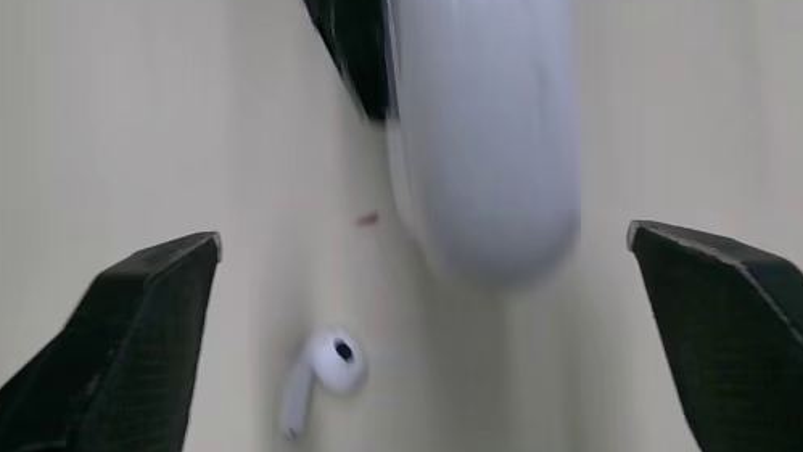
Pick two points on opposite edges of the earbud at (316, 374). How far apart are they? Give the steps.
Actual size ≈ 2.6 cm
Edges: (281, 404), (356, 343)
Size in pixels = sqrt((356 - 281)^2 + (404 - 343)^2) = 97 px
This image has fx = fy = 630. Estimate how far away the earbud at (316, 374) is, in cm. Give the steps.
Distance = focal length * actual size / size in pixels = 630 * 2.6 / 97 = 16.9 cm
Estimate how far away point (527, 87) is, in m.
0.08
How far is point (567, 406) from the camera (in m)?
0.17
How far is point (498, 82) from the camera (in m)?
0.08
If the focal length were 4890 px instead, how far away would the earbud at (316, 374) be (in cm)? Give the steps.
Distance = focal length * actual size / size in pixels = 4890 * 2.6 / 97 = 131.1 cm
